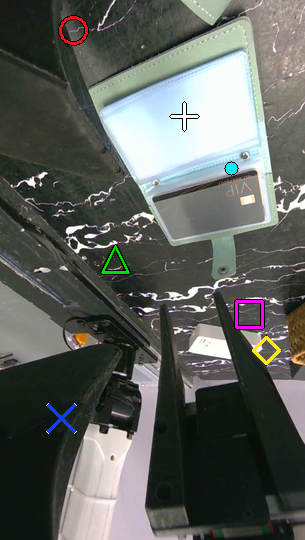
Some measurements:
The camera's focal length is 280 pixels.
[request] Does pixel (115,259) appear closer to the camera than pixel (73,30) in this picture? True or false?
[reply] false
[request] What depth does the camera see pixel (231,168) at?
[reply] 20.2 cm
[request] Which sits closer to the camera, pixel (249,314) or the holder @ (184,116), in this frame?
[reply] the holder @ (184,116)
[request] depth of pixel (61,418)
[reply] 7.9 cm
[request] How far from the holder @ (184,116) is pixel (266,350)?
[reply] 43.1 cm
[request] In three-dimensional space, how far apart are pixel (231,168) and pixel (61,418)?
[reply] 18.9 cm
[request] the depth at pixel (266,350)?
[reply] 48.8 cm
